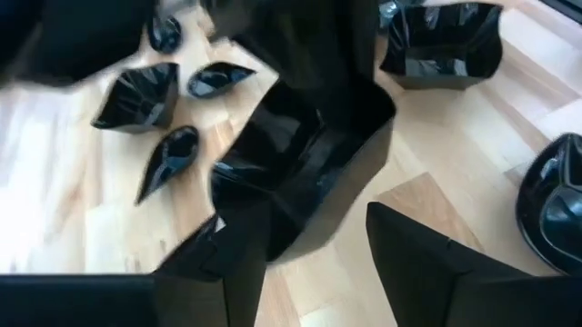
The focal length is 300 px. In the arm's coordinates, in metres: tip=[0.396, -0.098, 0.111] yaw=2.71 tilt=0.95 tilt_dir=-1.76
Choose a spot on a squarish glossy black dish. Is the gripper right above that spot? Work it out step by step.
Squarish glossy black dish: at (548, 209)
Where the gripper would land: (362, 279)
Gap right in the picture ≈ 0.120 m
Gap up in the picture ≈ 0.032 m
Picture right, in the arm's axes = (cos(yaw), sin(yaw)) = (cos(2.71), sin(2.71)) = (-0.908, 0.418)
Picture up, in the arm's axes = (-sin(yaw), cos(yaw)) = (-0.418, -0.908)
Move = gap right × picture right + gap up × picture up = 0.120 × (-0.908, 0.418) + 0.032 × (-0.418, -0.908) = (-0.122, 0.021) m
Target = tip + move = (0.396, -0.098) + (-0.122, 0.021) = (0.274, -0.077) m
Distance to move = √((-0.122)² + 0.021²) = 0.124 m
Lined up (within 0.02 m)? 0.124 ≥ 0.02, so no
